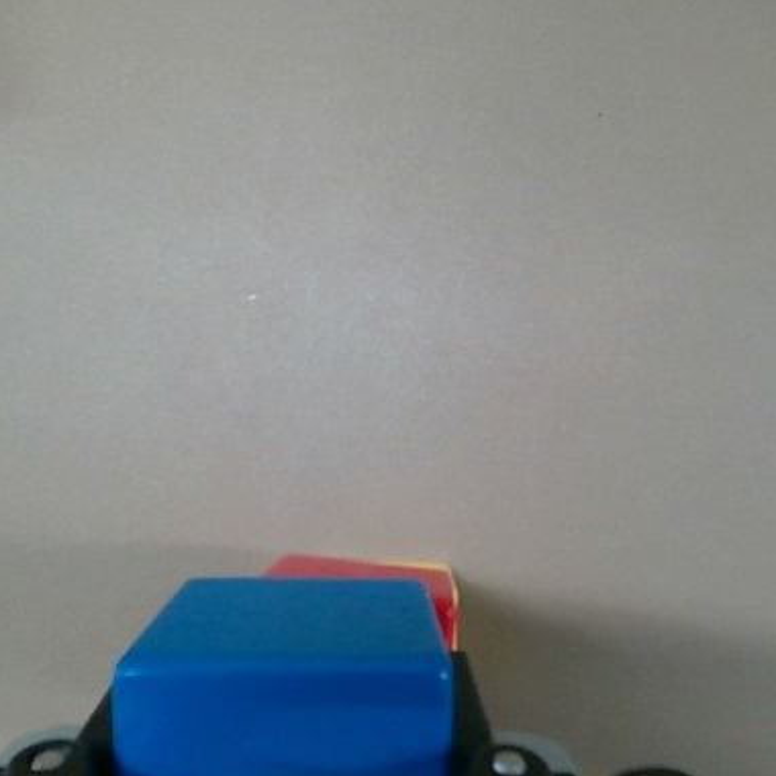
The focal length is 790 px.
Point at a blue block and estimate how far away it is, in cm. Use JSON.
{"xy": [282, 707], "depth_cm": 12.2}
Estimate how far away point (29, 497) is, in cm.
28.6
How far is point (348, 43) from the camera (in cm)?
28.7
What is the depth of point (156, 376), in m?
0.285
